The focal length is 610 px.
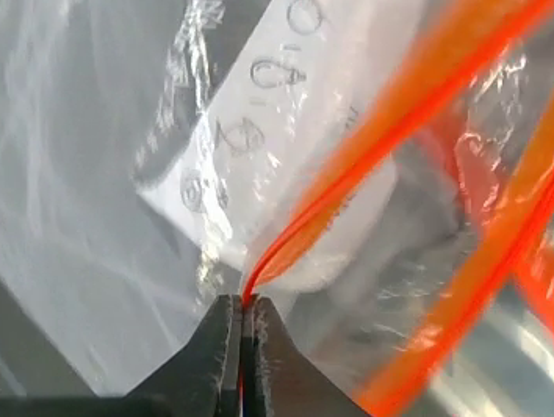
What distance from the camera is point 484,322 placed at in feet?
0.508

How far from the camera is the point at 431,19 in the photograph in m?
0.144

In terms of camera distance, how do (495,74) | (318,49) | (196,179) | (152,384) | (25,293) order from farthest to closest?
(25,293) > (196,179) > (318,49) > (495,74) > (152,384)

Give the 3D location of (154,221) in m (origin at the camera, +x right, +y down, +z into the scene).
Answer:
(-0.041, 0.005, 0.204)

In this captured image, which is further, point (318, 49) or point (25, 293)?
point (25, 293)

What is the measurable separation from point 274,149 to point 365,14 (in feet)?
0.141

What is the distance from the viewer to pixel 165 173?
19.7 cm

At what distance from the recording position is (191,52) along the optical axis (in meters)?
0.181

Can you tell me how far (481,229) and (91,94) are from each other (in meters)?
0.132

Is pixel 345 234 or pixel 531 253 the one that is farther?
pixel 345 234

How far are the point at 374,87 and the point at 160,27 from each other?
0.071 metres

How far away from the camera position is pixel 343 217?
0.537 ft

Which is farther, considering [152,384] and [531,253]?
[531,253]

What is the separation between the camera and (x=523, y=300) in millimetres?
149

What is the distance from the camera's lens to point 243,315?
5.09 inches

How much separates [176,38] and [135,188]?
5.2 cm

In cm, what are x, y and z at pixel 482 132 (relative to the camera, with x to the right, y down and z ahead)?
(4.7, -1.7, 14.3)

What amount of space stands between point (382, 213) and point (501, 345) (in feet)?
0.146

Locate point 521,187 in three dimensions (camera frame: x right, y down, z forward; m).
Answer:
(0.055, -0.005, 0.139)

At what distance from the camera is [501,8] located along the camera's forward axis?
5.32 inches

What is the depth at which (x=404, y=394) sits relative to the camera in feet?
0.539

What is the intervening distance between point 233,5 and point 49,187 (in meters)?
0.103

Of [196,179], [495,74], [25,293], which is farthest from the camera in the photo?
[25,293]
